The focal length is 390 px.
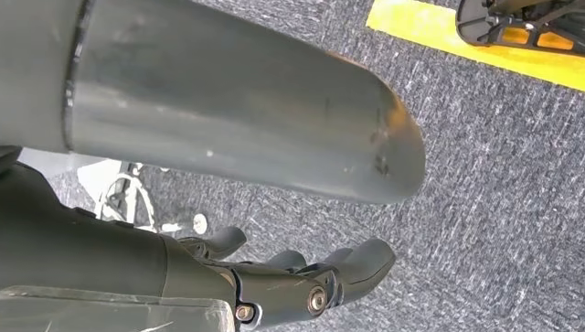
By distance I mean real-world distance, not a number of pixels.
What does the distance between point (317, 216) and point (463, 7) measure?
486mm

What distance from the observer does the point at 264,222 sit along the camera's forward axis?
958 mm

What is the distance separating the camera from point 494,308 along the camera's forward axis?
643 mm

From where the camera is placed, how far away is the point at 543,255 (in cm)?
59.9

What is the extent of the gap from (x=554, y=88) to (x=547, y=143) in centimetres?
8.2

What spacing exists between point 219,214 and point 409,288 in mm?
531

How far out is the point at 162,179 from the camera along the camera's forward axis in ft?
4.036

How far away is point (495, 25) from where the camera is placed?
1.939 feet

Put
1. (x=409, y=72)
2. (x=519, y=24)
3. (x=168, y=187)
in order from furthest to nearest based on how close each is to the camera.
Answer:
1. (x=168, y=187)
2. (x=409, y=72)
3. (x=519, y=24)

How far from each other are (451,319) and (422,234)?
5.91 inches

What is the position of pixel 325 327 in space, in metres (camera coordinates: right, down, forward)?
(0.072, 0.350, 0.858)

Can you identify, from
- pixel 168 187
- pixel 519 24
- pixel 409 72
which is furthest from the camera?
pixel 168 187

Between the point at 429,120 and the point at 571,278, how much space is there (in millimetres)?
322

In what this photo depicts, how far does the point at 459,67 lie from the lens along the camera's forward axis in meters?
0.672

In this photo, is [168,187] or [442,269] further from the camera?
[168,187]

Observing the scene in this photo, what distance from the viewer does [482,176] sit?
2.143 ft

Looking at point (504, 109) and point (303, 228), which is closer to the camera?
point (504, 109)

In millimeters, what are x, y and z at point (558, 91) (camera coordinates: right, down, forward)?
(393, -110, 582)

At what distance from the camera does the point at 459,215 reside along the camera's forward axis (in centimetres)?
67.7

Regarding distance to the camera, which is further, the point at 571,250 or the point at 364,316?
the point at 364,316

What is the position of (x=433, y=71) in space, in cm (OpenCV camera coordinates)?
(25.2, -16.8, 70.1)

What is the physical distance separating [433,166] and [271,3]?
55.0 cm

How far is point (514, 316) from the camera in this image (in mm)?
625
